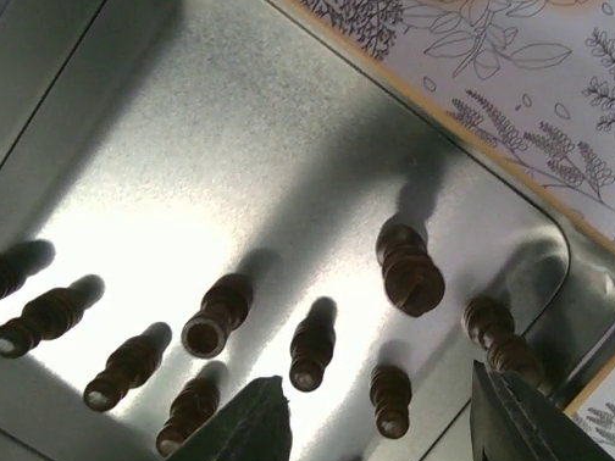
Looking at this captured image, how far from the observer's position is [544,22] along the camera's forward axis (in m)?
0.165

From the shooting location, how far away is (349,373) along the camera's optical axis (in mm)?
194

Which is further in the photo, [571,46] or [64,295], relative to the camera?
[64,295]

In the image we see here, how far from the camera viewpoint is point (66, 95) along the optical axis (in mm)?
182

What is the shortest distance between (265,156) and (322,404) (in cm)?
9.3

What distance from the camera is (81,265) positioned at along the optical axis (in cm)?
19.5

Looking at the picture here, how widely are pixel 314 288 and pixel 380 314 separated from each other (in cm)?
2.5

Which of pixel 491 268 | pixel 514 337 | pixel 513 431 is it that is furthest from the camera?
pixel 491 268

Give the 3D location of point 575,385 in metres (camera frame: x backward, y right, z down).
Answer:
(-0.141, 0.077, 0.045)

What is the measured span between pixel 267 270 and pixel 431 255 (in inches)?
2.28

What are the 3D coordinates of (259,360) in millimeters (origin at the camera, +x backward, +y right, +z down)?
(-196, -17, 47)

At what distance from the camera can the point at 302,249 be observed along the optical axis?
186 millimetres

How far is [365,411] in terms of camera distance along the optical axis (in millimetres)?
196

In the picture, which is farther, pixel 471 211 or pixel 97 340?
pixel 97 340

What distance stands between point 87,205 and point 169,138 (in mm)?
37

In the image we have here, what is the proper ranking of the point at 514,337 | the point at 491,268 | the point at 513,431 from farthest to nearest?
the point at 491,268 > the point at 514,337 > the point at 513,431

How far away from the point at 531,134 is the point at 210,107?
0.361 ft

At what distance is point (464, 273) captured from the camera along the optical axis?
0.182m

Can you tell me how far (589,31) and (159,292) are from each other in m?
0.175

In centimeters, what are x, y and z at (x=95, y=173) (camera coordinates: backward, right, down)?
(-18.7, -7.0, -1.9)

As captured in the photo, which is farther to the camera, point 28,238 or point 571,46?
point 28,238

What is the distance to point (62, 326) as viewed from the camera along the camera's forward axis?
0.190m

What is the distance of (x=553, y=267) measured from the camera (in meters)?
0.178
